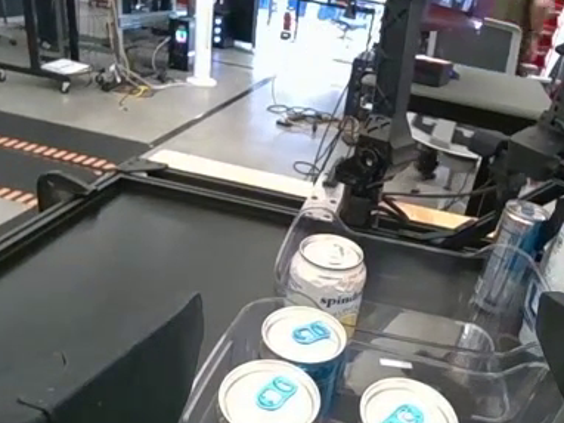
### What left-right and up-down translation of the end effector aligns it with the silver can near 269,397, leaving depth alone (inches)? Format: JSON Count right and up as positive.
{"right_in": -1.7, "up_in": -4.3}

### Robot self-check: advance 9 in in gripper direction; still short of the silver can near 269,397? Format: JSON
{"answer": false}

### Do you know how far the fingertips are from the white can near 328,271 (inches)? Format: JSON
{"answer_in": 11.3}

